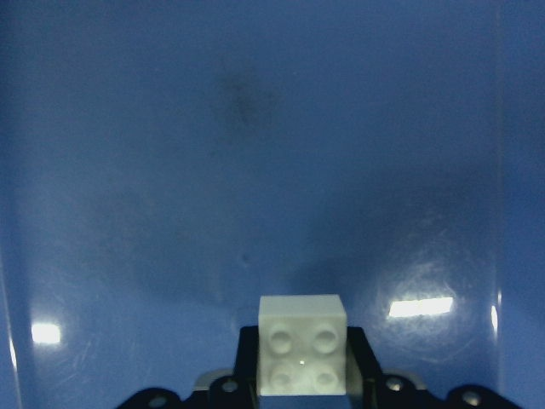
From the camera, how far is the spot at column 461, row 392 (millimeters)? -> Somewhere near 107 mm.
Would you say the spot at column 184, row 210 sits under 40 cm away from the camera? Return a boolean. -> true
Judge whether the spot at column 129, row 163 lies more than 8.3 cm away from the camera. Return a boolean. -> true
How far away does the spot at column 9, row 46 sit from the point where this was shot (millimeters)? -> The spot at column 9, row 46 sits about 158 mm away.
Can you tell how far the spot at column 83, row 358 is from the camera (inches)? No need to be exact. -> The spot at column 83, row 358 sits about 7 in away.
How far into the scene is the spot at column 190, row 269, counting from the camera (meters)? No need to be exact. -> That's 0.17 m.
